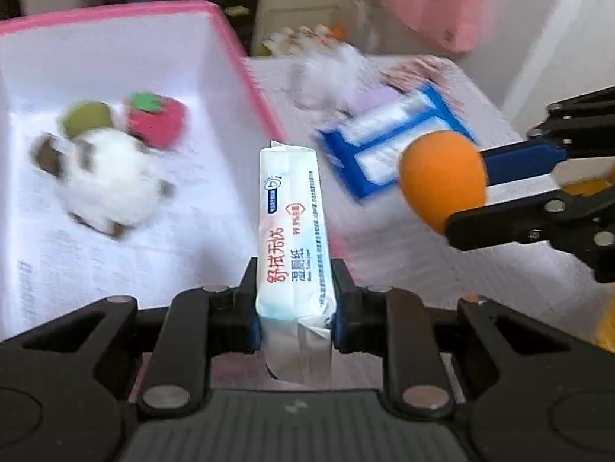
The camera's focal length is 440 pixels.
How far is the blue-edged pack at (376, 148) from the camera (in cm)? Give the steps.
Physical size ≈ 12.6 cm
Opposite edges: (333, 167), (454, 115)
Apparent size = √((454 − 333)² + (167 − 115)²) = 132 px
Distance from the camera = focal length × physical size / apparent size = 440 × 12.6 / 132 = 42.0 cm
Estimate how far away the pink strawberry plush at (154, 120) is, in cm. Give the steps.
Physical size ≈ 5.2 cm
Opposite edges: (126, 114), (184, 128)
Apparent size = √((184 − 126)² + (128 − 114)²) = 60 px
Distance from the camera = focal length × physical size / apparent size = 440 × 5.2 / 60 = 38.1 cm
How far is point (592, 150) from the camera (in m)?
0.186
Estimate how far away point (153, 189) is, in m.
0.297
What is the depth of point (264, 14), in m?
1.278
